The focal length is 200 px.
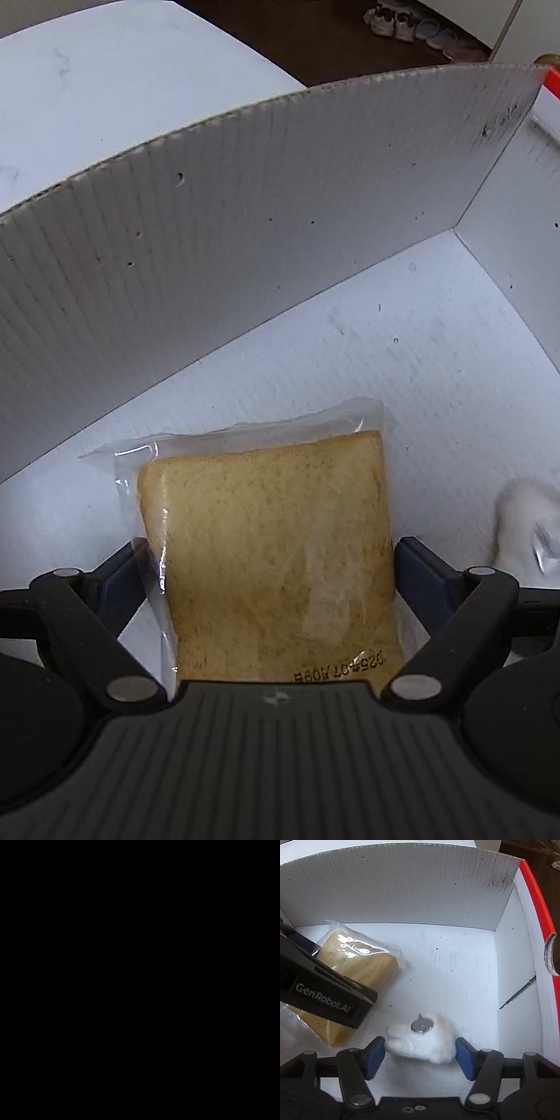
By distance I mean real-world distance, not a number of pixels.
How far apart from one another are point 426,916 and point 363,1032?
146 mm

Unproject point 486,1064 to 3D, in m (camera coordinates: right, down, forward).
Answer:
(0.029, 0.037, 0.080)

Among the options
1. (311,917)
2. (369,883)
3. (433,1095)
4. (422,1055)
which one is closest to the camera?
(422,1055)

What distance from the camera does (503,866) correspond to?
0.500 ft

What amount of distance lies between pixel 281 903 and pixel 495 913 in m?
0.265

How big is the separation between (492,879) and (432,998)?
5.27 inches

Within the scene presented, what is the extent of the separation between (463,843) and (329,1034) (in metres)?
0.417

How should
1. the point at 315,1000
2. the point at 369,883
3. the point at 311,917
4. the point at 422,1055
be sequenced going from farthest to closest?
the point at 311,917
the point at 369,883
the point at 422,1055
the point at 315,1000

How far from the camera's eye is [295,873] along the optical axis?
0.167m

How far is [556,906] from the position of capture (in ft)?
4.367

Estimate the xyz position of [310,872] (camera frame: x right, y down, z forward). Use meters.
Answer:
(-0.115, -0.116, 0.170)

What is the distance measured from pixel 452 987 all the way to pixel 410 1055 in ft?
0.307

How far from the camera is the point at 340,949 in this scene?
19.7 cm

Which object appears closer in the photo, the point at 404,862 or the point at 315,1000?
the point at 315,1000

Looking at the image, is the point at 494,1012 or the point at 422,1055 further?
the point at 494,1012

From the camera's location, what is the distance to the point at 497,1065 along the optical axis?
0.257ft

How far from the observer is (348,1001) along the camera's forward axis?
112 mm

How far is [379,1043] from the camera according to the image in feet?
0.390

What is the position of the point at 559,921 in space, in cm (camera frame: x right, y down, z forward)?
(108.3, -48.0, 125.7)

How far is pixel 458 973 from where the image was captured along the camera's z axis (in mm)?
214

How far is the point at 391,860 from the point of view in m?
0.163

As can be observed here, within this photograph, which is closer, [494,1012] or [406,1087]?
[406,1087]

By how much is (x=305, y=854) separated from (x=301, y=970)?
46.8 cm
